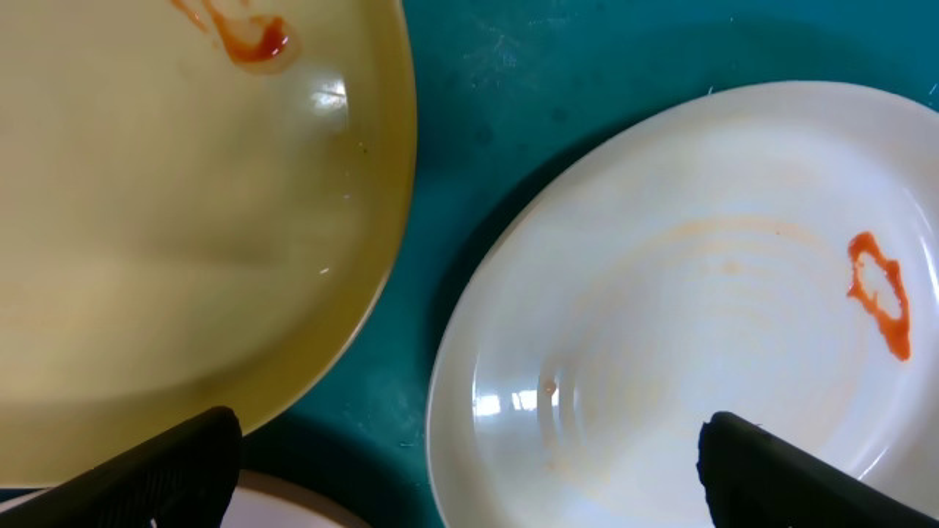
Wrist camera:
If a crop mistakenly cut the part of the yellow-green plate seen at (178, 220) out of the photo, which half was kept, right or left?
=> right
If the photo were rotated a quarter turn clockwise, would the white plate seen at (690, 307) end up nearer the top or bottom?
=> bottom
